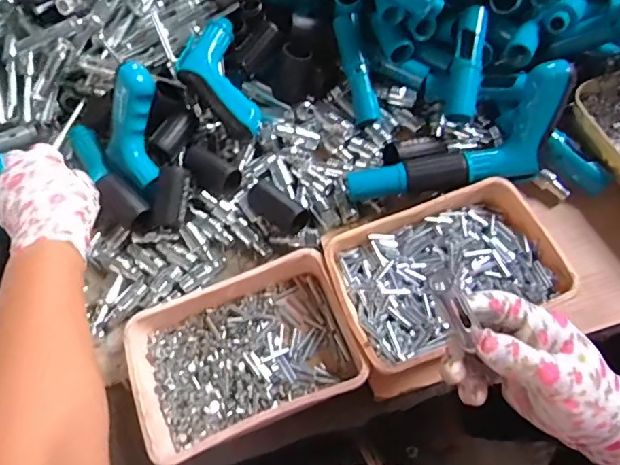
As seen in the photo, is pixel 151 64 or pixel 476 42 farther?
pixel 151 64

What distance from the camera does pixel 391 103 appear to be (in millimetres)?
594

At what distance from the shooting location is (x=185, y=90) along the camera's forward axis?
58.4 cm

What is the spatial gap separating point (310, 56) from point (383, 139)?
0.13 meters

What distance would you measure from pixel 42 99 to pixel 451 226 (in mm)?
496

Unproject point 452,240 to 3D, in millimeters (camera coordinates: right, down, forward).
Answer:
(141, 8, 492)

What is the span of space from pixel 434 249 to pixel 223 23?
0.35 metres

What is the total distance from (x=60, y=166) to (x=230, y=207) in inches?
6.79

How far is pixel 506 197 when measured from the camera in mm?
509

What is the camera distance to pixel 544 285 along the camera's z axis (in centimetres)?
46.4

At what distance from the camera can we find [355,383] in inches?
17.30

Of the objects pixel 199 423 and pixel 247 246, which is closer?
pixel 199 423

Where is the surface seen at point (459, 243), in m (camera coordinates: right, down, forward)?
(0.147, 0.010, 0.490)

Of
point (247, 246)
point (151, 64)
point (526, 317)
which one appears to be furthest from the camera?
point (151, 64)

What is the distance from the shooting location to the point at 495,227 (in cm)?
50.9

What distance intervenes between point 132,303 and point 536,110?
1.477 feet

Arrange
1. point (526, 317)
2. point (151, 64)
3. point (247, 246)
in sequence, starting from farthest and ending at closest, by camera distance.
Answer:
point (151, 64)
point (247, 246)
point (526, 317)

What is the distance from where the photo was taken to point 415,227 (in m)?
0.51

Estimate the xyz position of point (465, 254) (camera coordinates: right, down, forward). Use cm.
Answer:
(15.1, 2.1, 48.5)

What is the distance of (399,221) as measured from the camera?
1.672 ft

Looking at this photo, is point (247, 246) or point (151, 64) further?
point (151, 64)

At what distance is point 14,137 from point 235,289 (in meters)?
0.33

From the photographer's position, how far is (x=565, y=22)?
0.53 metres
